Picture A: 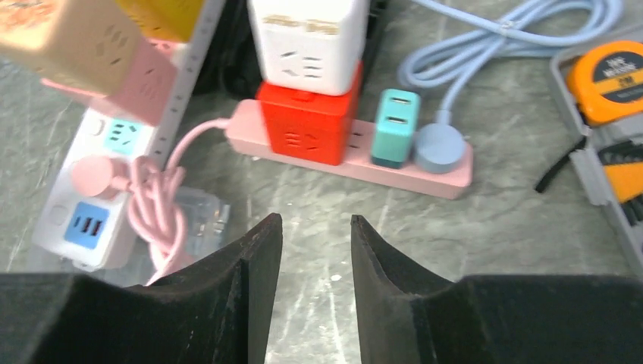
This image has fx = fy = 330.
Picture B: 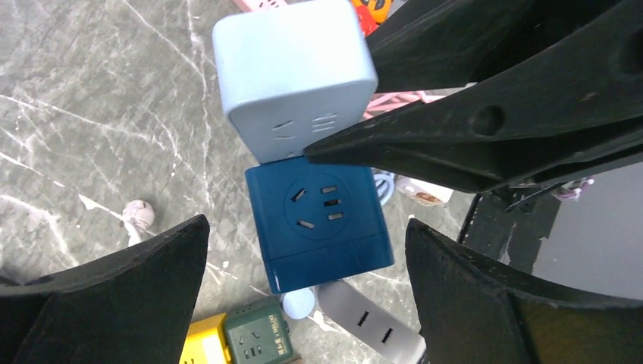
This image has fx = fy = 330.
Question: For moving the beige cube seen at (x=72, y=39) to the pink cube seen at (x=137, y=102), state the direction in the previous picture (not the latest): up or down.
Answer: Down

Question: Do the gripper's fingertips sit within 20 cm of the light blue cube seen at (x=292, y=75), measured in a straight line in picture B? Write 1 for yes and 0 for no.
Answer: 1

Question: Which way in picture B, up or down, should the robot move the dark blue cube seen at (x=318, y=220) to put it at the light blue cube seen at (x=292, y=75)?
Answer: Up

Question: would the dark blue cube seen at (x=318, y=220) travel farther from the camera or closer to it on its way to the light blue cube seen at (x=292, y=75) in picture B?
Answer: Closer

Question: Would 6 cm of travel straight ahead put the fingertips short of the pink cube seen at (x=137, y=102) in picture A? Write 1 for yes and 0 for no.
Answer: 1

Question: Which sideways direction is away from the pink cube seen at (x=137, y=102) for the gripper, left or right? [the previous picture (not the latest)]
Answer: Right

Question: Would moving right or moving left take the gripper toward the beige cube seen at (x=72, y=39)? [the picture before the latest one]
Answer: Left

